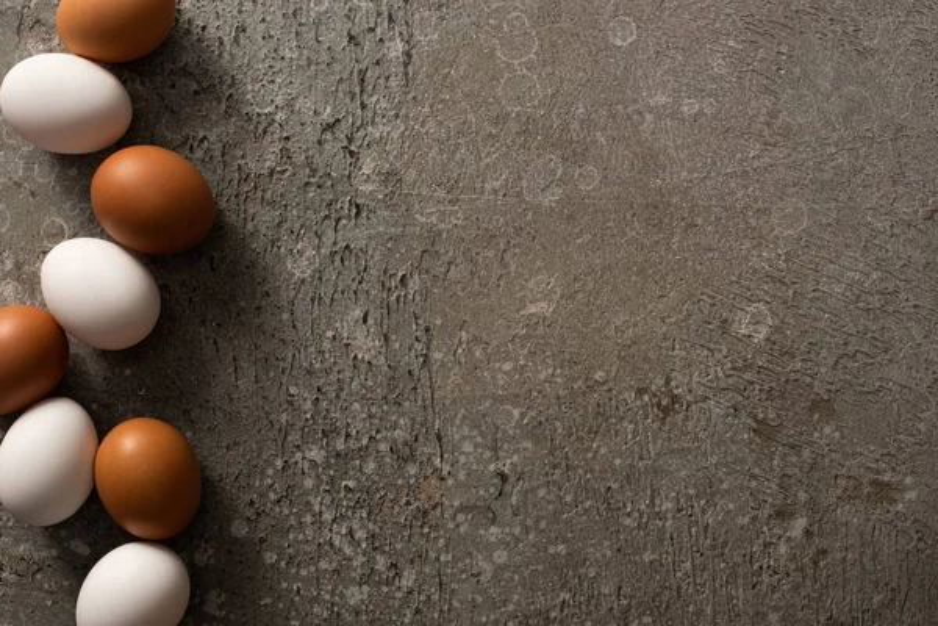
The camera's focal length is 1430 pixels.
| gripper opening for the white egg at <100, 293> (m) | 0.043 |
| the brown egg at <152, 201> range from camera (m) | 0.611 |
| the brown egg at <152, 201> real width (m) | 0.045 |
